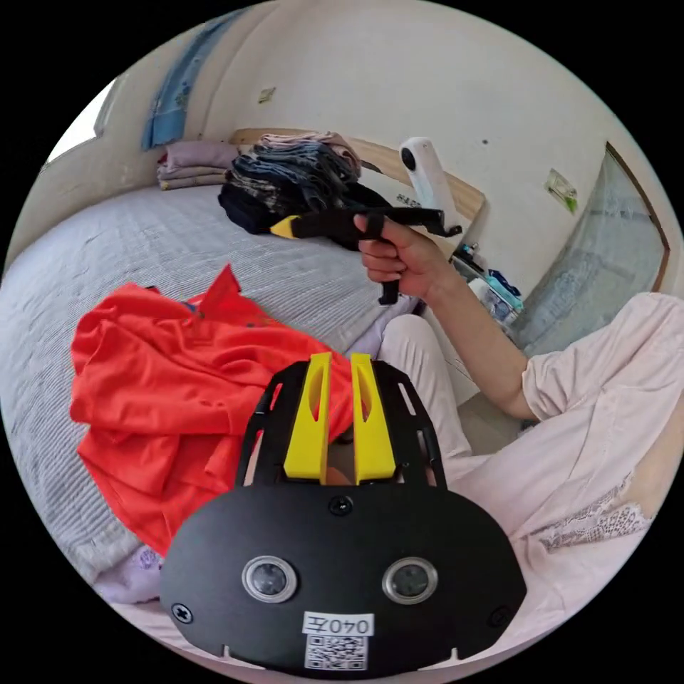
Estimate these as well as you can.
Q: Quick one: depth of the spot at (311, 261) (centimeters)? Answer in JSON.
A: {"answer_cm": 65.8}
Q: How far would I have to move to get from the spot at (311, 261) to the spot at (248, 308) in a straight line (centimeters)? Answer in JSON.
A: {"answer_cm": 36.3}
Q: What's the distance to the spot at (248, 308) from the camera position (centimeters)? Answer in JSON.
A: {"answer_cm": 37.9}
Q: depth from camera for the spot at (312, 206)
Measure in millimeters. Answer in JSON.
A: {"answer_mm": 700}
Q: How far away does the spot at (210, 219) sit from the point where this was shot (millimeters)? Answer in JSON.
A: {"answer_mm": 674}
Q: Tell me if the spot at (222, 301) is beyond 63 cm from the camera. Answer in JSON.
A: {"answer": false}
